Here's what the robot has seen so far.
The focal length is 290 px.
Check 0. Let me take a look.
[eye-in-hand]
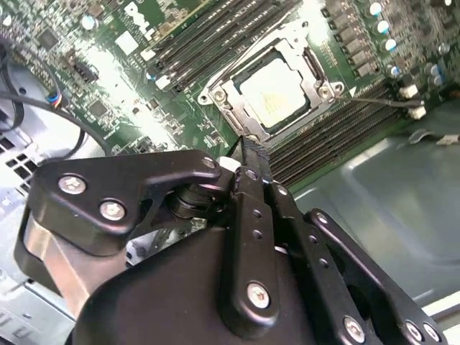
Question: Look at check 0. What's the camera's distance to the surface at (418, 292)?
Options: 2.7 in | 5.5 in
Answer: 5.5 in

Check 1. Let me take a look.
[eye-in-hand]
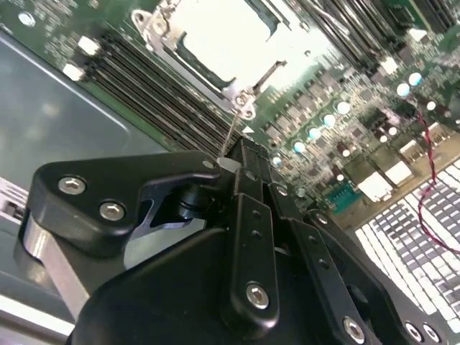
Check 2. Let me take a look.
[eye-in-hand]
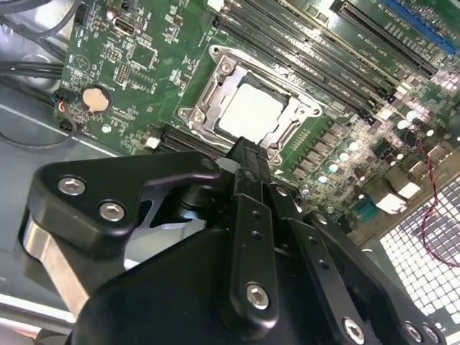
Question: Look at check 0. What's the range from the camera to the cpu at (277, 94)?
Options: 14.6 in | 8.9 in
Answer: 8.9 in

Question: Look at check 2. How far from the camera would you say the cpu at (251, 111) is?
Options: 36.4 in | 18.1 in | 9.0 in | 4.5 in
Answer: 9.0 in

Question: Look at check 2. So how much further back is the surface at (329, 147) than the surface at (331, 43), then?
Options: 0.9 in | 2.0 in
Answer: 2.0 in

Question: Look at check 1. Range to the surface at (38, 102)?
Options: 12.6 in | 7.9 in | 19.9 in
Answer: 7.9 in

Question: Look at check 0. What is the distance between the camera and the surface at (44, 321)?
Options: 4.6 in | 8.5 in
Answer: 8.5 in

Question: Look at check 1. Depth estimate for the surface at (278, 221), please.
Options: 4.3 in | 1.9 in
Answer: 4.3 in

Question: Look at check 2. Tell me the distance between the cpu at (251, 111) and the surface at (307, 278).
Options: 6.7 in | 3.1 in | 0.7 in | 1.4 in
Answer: 6.7 in

